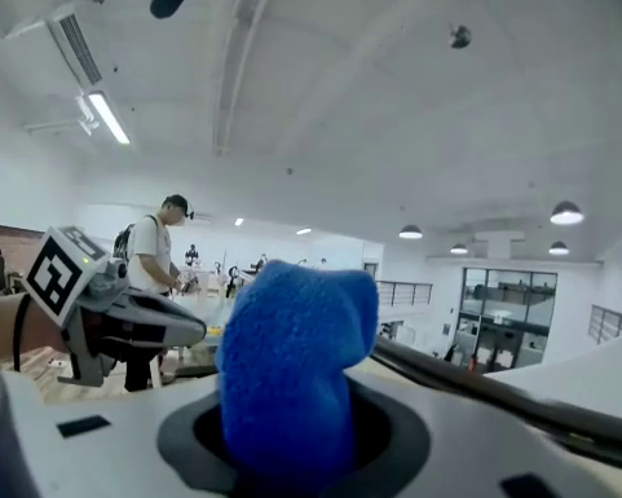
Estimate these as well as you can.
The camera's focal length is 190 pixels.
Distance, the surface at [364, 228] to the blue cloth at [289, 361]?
15.6 ft
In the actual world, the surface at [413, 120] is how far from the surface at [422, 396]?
11.3 ft
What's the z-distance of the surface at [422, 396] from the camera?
0.2 ft
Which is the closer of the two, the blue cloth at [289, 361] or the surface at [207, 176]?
The blue cloth at [289, 361]
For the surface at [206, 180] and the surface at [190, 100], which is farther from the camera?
The surface at [206, 180]
